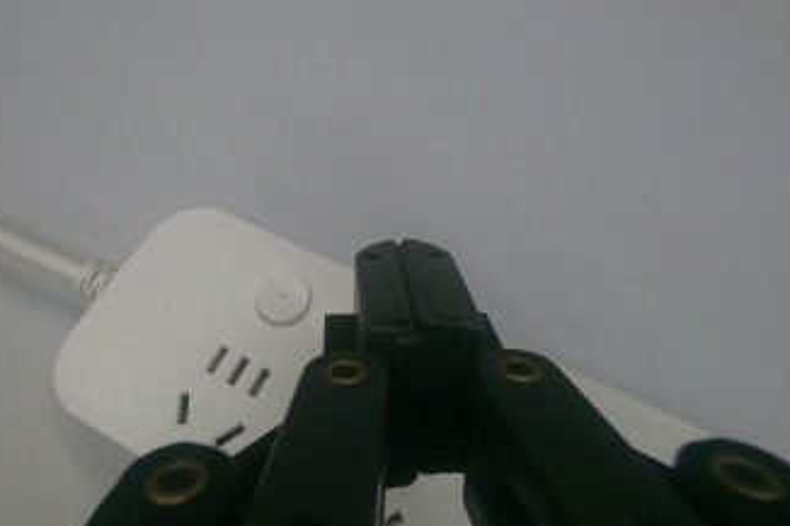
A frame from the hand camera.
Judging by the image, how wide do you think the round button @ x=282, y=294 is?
1.4 cm

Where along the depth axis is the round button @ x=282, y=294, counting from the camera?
14.1 cm

